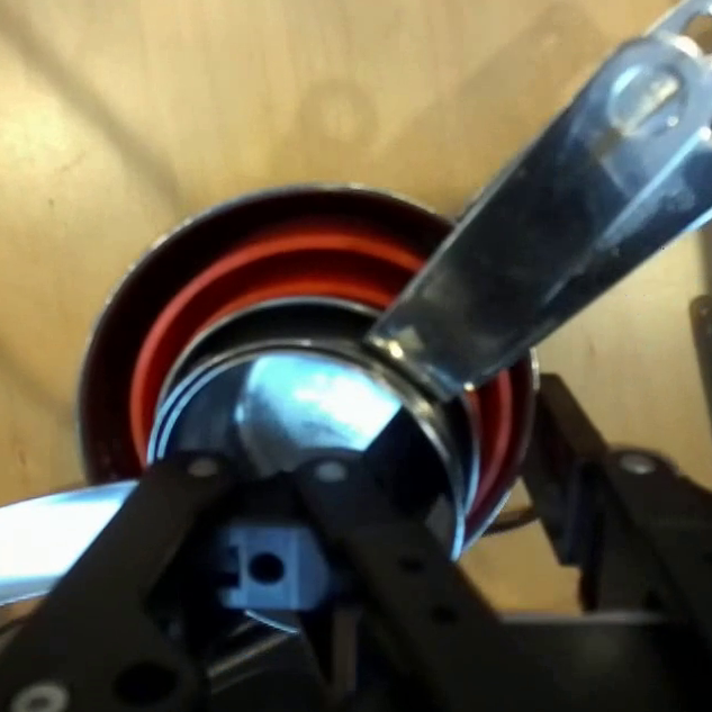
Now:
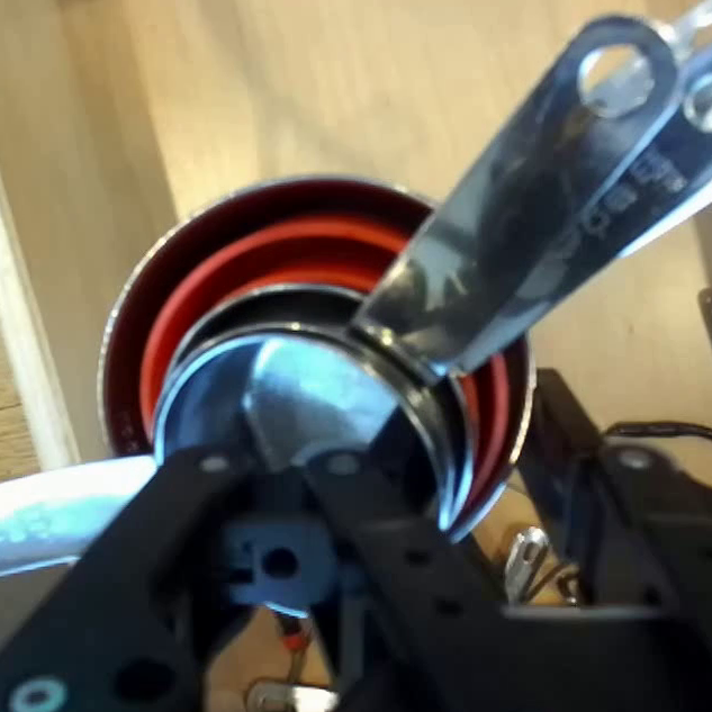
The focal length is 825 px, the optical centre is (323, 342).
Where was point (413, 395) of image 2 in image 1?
moved
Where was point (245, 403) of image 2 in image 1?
moved
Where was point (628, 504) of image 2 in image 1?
on the gripper
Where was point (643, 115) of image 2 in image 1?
moved
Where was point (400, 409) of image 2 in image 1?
moved
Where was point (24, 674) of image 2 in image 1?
on the gripper
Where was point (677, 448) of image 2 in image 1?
hidden
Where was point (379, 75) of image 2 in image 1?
out of view
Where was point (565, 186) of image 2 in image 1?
moved
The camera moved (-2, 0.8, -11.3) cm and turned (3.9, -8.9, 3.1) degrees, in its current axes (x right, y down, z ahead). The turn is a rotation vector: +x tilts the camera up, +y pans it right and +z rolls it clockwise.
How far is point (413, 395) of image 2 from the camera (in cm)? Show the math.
Match in image 1: it moved, so can't triangulate
Depth ~ 14.2 cm
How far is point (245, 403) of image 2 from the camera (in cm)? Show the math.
Match in image 1: it moved, so can't triangulate
Depth ~ 15.2 cm
